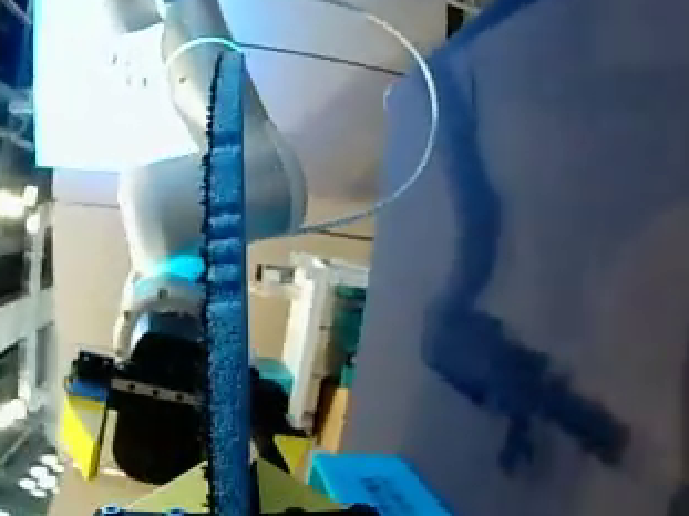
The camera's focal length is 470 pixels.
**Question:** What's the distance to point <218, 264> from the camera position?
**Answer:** 8.1 cm

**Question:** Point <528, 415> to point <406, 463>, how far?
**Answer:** 27.6 cm

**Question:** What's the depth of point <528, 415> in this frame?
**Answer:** 41.9 cm

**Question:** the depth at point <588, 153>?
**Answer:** 38.9 cm

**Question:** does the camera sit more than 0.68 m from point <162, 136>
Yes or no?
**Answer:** Yes

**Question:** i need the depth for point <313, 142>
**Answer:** 212.2 cm

